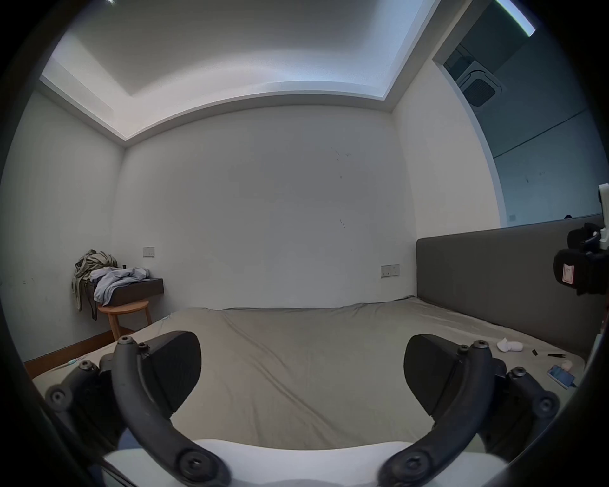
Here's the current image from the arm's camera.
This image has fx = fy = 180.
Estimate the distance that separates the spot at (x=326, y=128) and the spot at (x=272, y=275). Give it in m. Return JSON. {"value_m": 1.37}
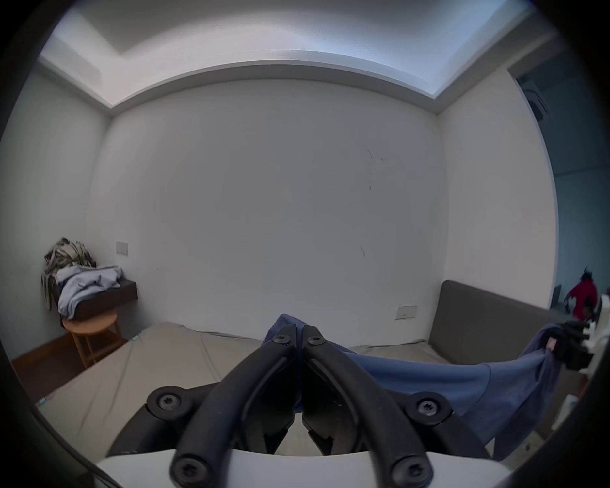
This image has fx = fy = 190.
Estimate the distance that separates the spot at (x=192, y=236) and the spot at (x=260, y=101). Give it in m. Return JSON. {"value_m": 1.03}
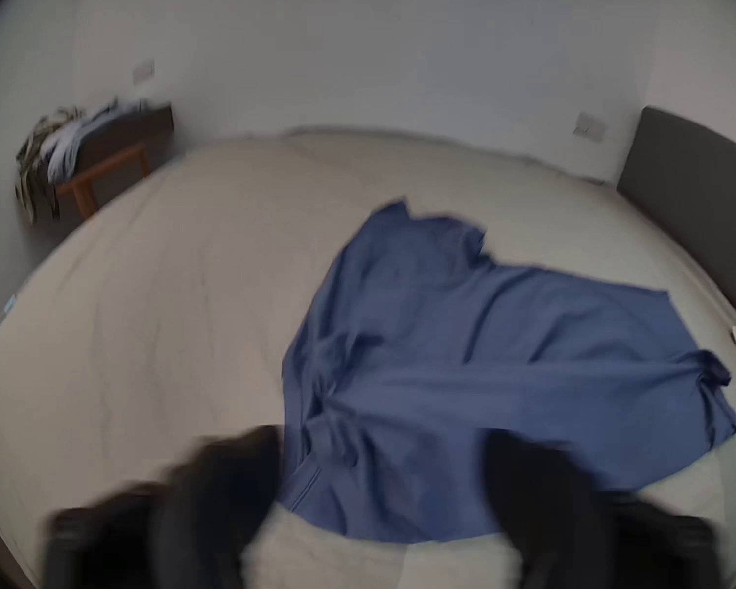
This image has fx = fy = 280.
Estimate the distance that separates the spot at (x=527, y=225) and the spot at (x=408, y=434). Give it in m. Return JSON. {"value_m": 0.49}
